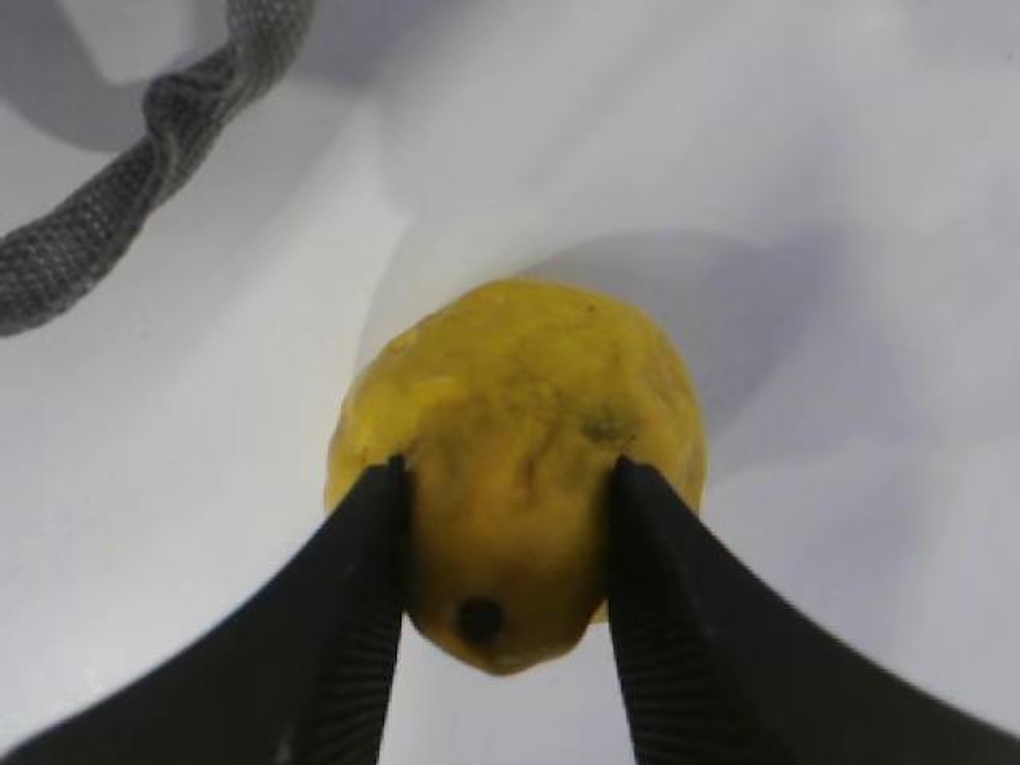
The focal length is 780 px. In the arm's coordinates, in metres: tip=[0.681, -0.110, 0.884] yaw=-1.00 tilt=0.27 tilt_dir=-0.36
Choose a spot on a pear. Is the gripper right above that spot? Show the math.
Pear: pixel (518, 455)
Going straight down, the gripper lands at: (506, 517)
Offset right in the image ~ 0.000 m
Offset up in the image ~ 0.012 m
Image right, in the arm's axes = (cos(yaw), sin(yaw)) = (cos(-1.00), sin(-1.00)) = (0.540, -0.841)
Image up, in the arm's axes = (-sin(yaw), cos(yaw)) = (0.841, 0.540)
Move = offset right * image right + offset up * image up = 0.000 * (0.540, -0.841) + 0.012 * (0.841, 0.540) = (0.010, 0.006) m
Goal = tip + move = (0.681, -0.110) + (0.010, 0.006) = (0.691, -0.104) m
Length of the move = sqrt(0.010**2 + 0.006**2) = 0.012 m
Lined up (within 0.02 m)? 0.012 < 0.02, so yes
